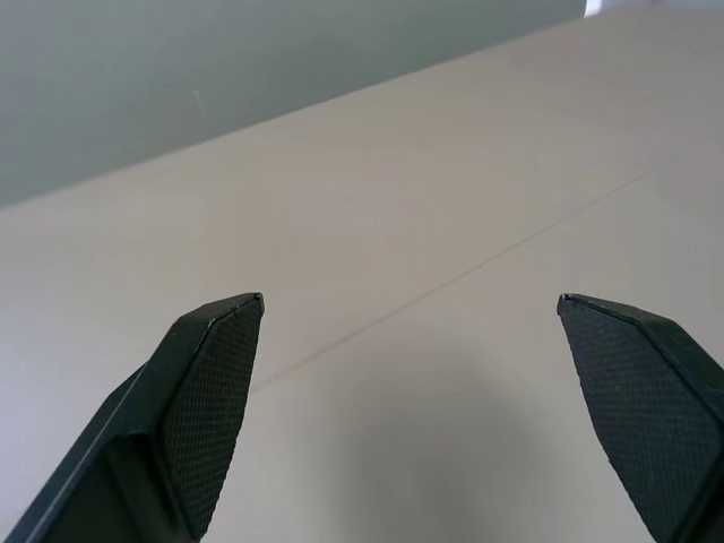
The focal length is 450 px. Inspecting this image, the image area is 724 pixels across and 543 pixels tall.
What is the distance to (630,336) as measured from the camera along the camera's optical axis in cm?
7.7

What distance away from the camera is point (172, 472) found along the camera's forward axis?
61 millimetres

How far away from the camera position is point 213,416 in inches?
2.86

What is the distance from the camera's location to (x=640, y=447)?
0.240ft

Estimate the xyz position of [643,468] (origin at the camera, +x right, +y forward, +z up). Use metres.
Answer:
(0.046, 0.072, -0.032)

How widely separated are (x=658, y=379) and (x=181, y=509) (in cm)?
7.5

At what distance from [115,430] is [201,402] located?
1.3 cm

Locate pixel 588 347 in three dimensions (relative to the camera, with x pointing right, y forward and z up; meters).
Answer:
(0.046, 0.091, -0.015)

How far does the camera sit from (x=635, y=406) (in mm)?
75

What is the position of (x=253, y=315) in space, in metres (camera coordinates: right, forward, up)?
(-0.023, 0.096, -0.009)

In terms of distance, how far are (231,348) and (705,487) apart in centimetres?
7.6

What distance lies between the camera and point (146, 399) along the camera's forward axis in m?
0.061

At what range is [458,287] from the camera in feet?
1.075

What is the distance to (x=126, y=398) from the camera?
62mm

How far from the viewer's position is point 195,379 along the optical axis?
6.7 centimetres

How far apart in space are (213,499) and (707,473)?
74mm
